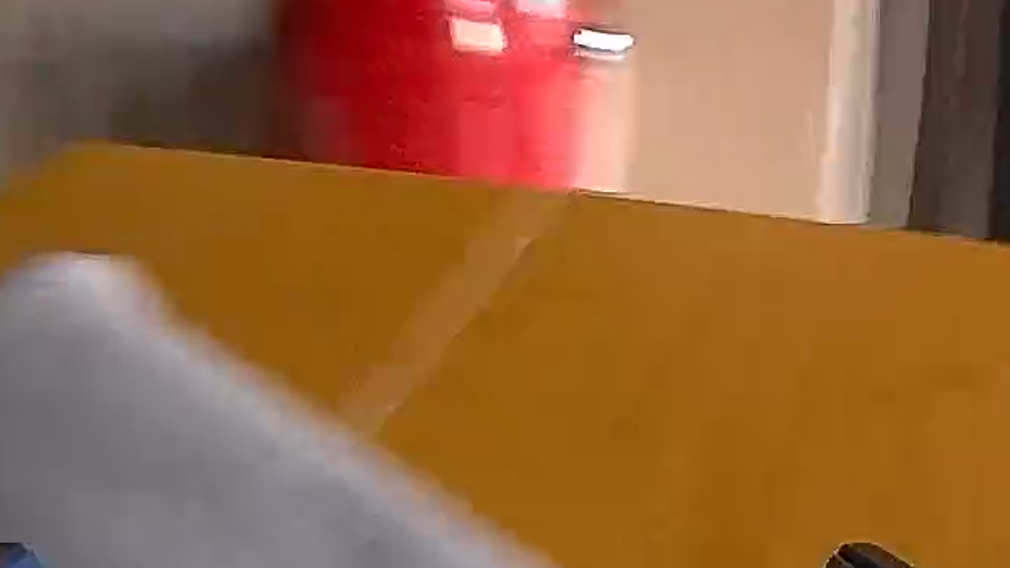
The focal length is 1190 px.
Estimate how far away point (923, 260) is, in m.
0.446
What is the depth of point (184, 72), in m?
1.202
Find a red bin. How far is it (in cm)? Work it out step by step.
Pixel: (427, 45)
Opposite edges: (279, 58), (577, 58)
Apparent span = 577 - 279 = 298 px
True span ~ 21.5 cm
Distance from the camera = focal length * true span / apparent span = 1190 * 21.5 / 298 = 85.9 cm
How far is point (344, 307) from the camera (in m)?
0.439
